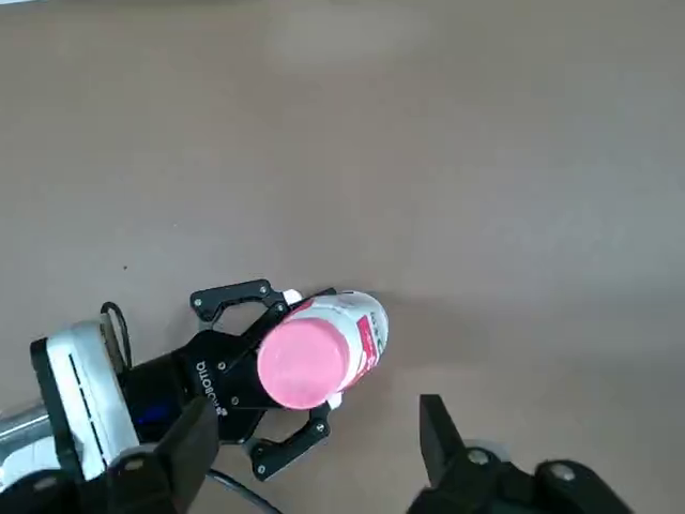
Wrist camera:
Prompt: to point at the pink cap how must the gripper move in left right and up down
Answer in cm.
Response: 1.0 cm to the left, 0.7 cm up

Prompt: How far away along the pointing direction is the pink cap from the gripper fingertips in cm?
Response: 2.9 cm

